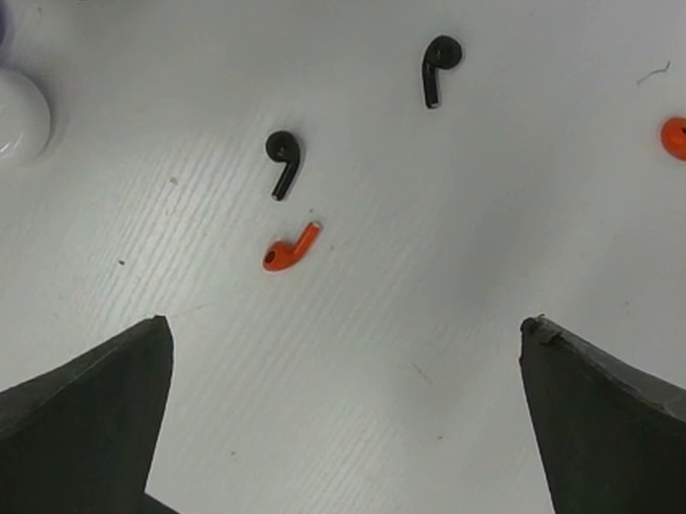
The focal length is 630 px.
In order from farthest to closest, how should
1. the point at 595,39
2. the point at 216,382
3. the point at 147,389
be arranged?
the point at 216,382, the point at 595,39, the point at 147,389

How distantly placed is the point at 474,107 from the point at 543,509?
20.0 centimetres

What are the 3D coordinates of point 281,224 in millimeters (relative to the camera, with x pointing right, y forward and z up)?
(-30, 307, 16)

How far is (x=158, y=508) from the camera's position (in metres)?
0.33

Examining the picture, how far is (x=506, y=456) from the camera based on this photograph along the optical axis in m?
0.31

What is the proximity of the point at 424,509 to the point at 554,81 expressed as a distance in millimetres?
218

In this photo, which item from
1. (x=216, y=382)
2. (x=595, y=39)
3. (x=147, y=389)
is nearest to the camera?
(x=147, y=389)

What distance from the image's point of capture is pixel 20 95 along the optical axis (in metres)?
0.30

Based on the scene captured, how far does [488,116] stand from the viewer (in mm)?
294

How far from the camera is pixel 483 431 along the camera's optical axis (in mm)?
308

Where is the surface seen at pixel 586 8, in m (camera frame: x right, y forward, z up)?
(0.112, 0.285, 0.114)

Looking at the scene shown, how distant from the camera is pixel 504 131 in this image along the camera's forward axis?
0.29 meters

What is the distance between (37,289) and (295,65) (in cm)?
17.3

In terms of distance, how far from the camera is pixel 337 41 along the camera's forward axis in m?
0.30

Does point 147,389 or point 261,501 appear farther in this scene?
point 261,501

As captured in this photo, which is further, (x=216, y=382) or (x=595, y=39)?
(x=216, y=382)

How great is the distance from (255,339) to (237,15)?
157mm

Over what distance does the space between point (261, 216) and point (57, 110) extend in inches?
4.52

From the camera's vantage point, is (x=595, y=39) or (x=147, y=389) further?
(x=595, y=39)

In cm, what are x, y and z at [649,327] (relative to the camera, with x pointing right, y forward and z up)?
(14.6, 29.6, -3.4)

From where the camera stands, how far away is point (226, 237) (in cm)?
31.0

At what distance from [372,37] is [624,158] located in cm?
13.0

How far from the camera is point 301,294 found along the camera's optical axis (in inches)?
12.20
